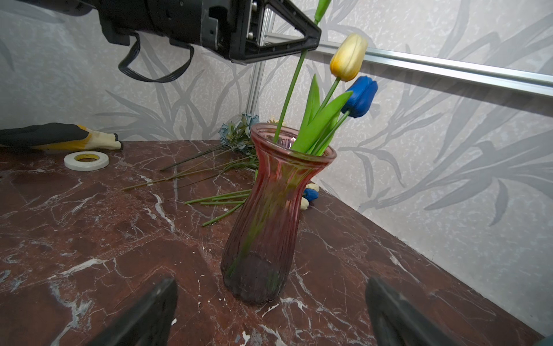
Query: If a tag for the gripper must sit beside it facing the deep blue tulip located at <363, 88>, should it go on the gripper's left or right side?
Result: Right.
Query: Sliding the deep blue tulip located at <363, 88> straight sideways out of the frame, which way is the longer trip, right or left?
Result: Left.
